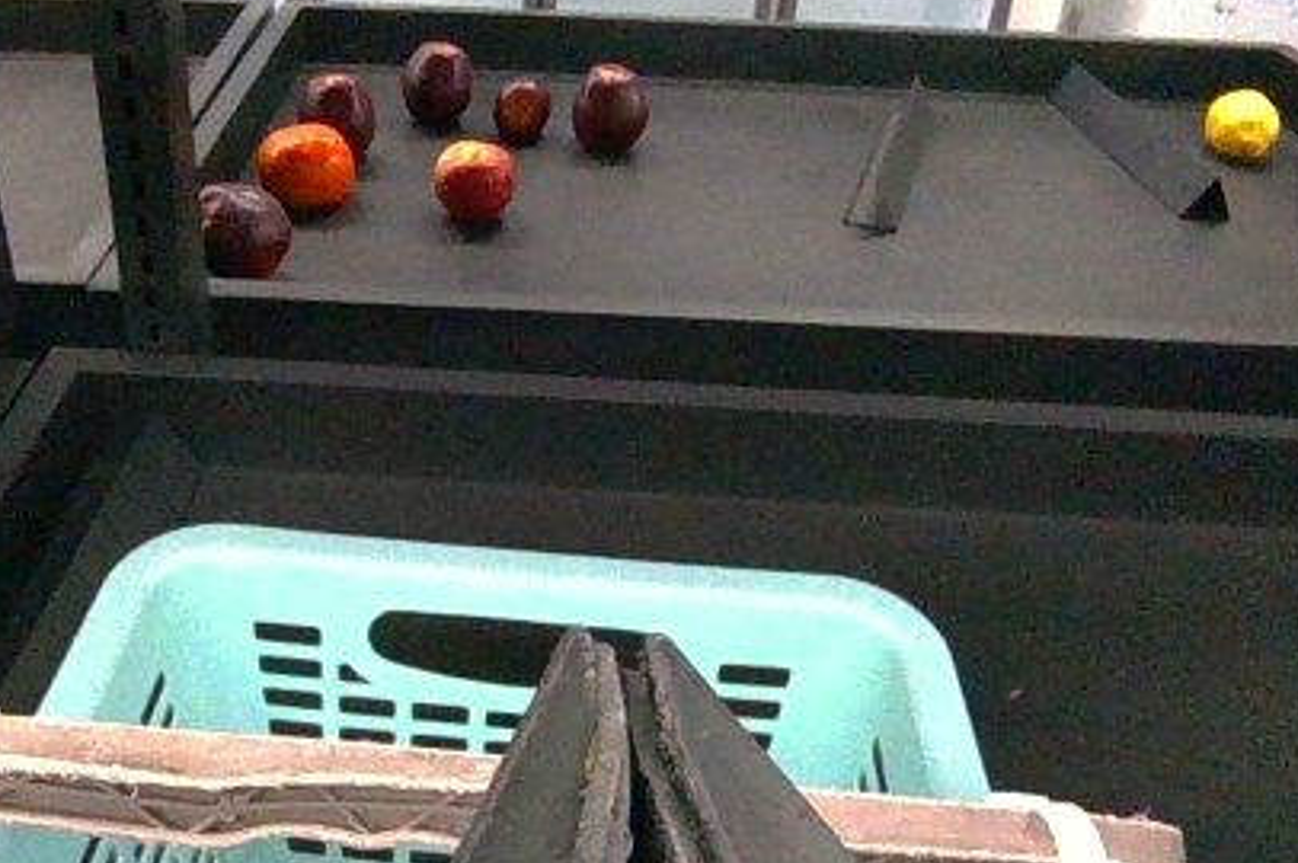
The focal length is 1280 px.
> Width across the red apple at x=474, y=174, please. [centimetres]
7.5 cm
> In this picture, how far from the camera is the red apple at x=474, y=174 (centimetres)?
118.8 cm
